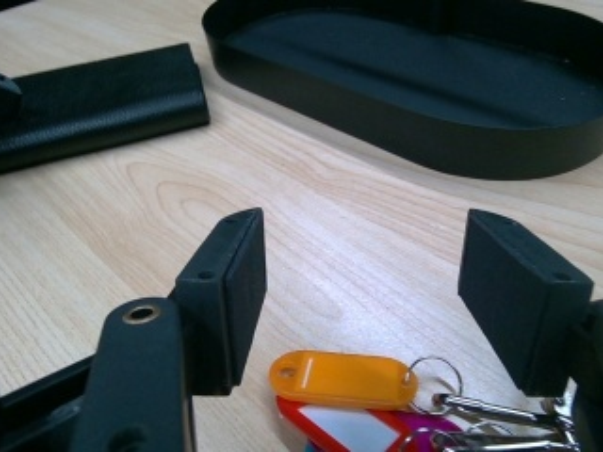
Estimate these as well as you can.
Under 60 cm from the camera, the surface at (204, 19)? yes
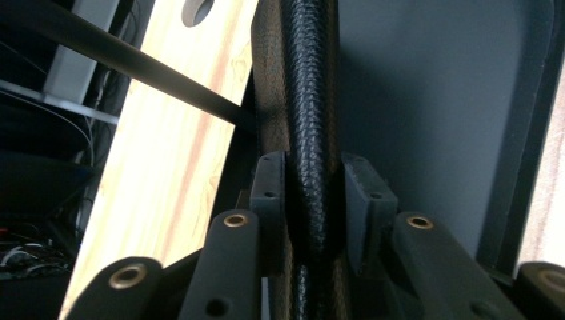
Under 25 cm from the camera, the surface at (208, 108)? yes
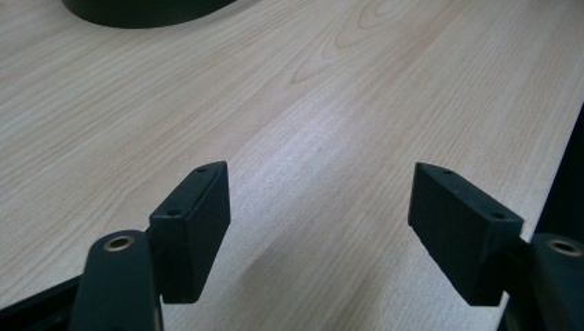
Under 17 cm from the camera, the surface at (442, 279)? yes
